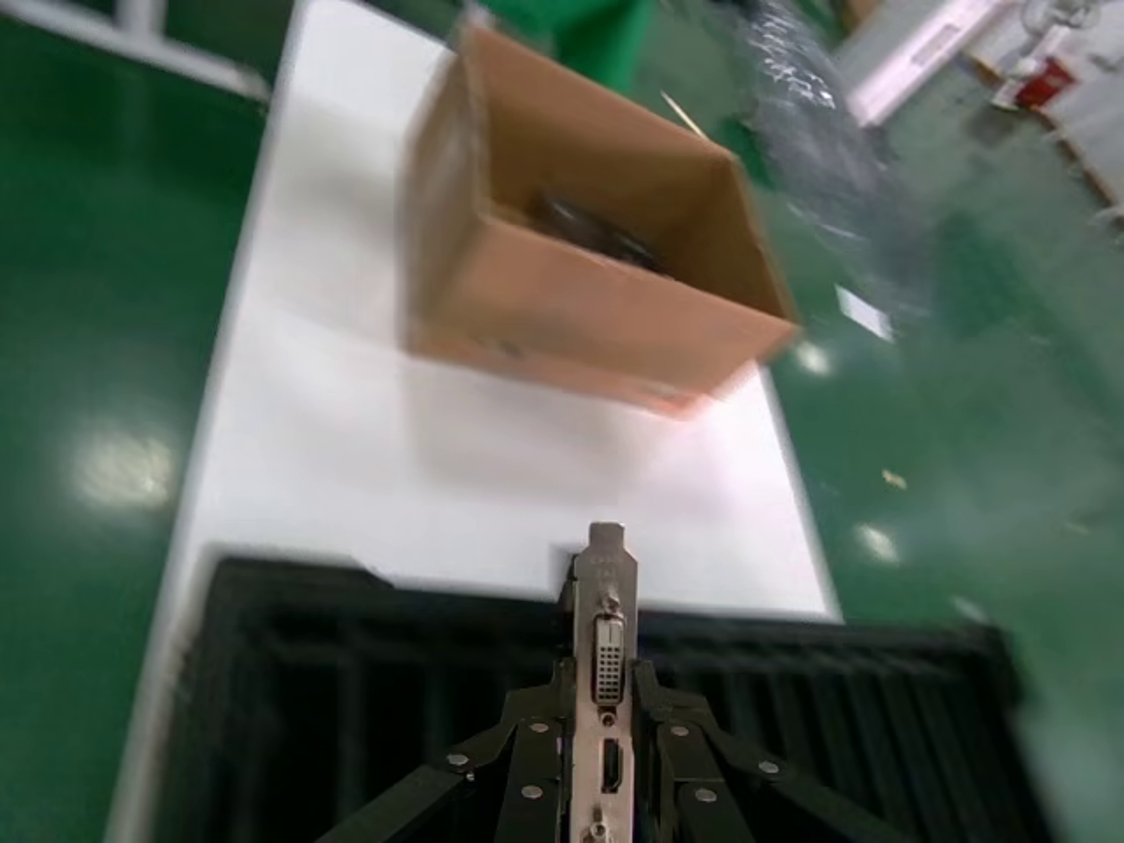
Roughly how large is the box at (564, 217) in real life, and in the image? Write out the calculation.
Physical size ~ 35.1 cm
Edges: (407, 180), (771, 267)
Size in the image = sqrt((771 - 407)**2 + (267 - 180)**2) = 374 px
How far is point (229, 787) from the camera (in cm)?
26.0
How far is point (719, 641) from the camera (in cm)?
42.1
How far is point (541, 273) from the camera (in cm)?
51.2
